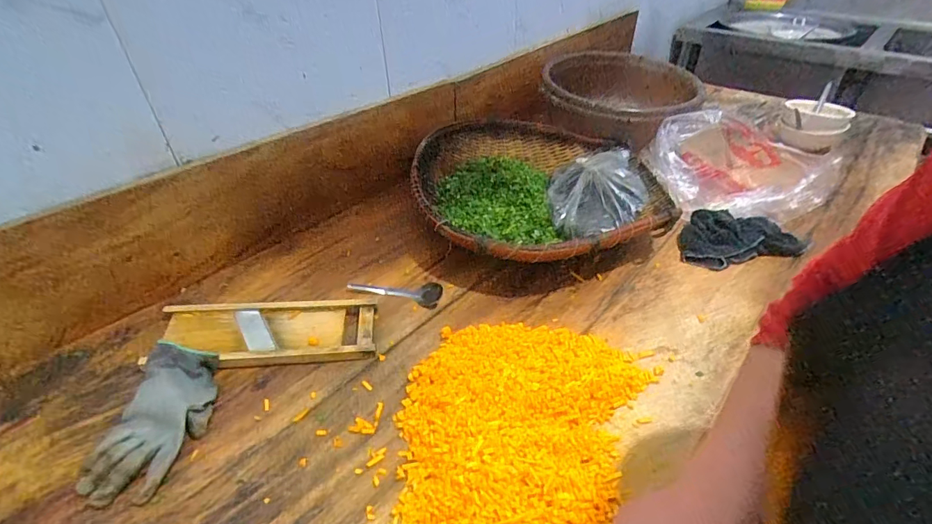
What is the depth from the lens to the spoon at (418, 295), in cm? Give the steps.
Edge pixels: (348, 290), (443, 289)
True span parallel to the image plane ≈ 15.7 cm
Span in the image = sqrt((443 - 348)^2 + (290 - 289)^2) = 95 px
Focal length ≈ 450 px
Distance from the camera = focal length * true span / span in the image = 450 * 15.7 / 95 = 74.4 cm
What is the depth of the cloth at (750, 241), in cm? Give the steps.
Edge pixels: (677, 238), (808, 244)
True span parallel to the image plane ≈ 23.9 cm
Span in the image = sqrt((808 - 677)^2 + (244 - 238)^2) = 131 px
Distance from the camera = focal length * true span / span in the image = 450 * 23.9 / 131 = 82.1 cm
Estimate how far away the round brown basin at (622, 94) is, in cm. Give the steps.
Edge pixels: (547, 62), (698, 108)
True span parallel to the image plane ≈ 39.0 cm
Span in the image = sqrt((698 - 547)^2 + (108 - 62)^2) = 158 px
Distance from the camera = focal length * true span / span in the image = 450 * 39.0 / 158 = 111.1 cm
